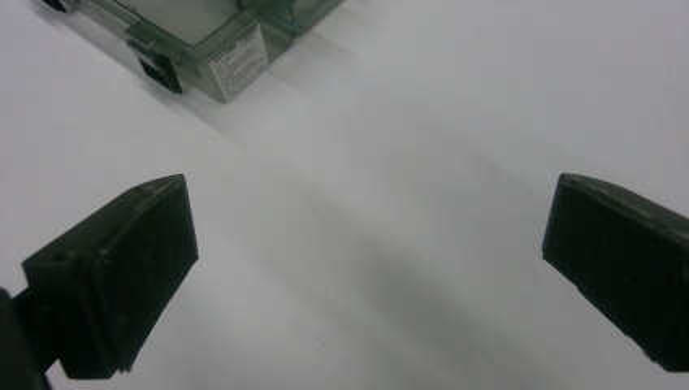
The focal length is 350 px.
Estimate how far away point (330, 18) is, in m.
0.23
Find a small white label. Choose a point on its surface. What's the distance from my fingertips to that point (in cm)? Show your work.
Where the fingertips would meet: at (371, 215), depth: about 11.2 cm
Small white label: at (239, 62), depth: about 18.3 cm
Ahead = object depth - fingertip depth = 18.3 - 11.2 = 7.1 cm
Right of the fingertips: about -6.3 cm
Down from the fingertips: about -7.5 cm
Distance = sqrt(ahead^2 + right^2 + down^2) = sqrt(7.1^2 + (-6.3)^2 + (-7.5)^2) = 12.1 cm
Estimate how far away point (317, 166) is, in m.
0.18
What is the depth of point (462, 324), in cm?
14.0
